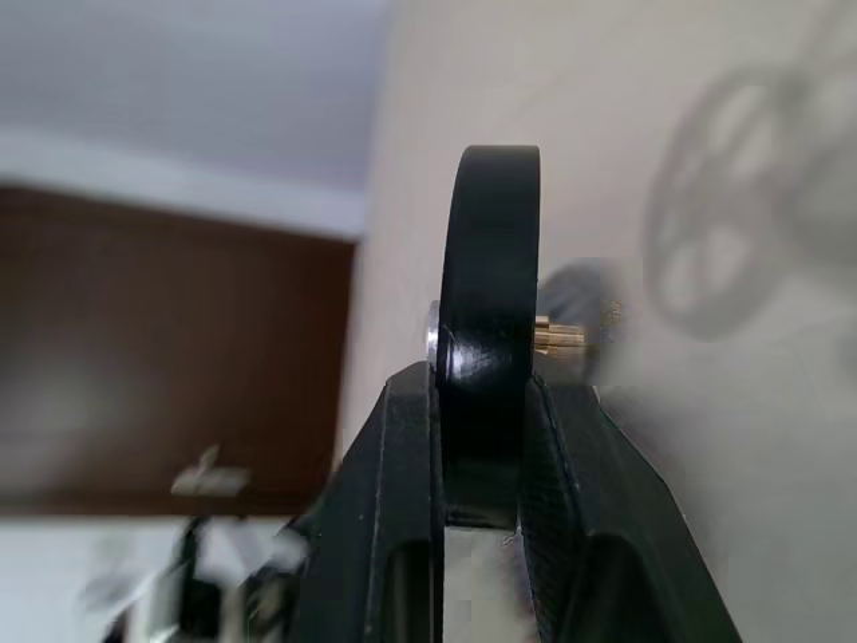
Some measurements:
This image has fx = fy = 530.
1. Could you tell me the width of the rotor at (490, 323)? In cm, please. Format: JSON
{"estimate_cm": 1.5}
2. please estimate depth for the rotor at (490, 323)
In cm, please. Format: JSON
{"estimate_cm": 8.5}
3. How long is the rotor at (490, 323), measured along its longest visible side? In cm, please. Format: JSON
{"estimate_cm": 7.1}
